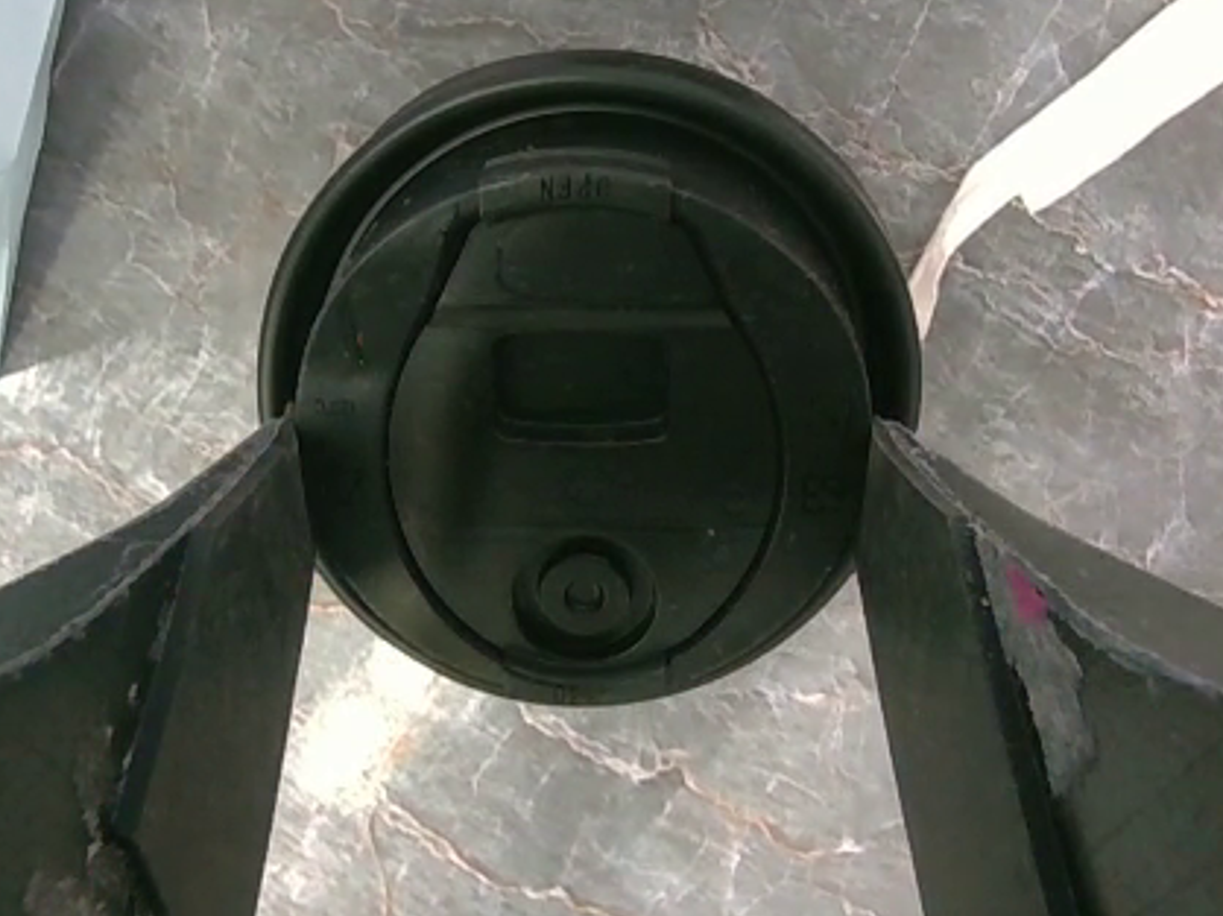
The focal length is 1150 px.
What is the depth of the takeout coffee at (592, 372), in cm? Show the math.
Physical size ≈ 8.5 cm
Endpoints: (482, 69), (705, 679)
Size in pixels = √((705 − 482)² + (679 − 69)²) = 649 px
Depth = focal length × physical size / size in pixels = 1150 × 8.5 / 649 = 15.1 cm
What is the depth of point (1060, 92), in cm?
24.3
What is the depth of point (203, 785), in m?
0.10
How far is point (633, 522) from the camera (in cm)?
14.3
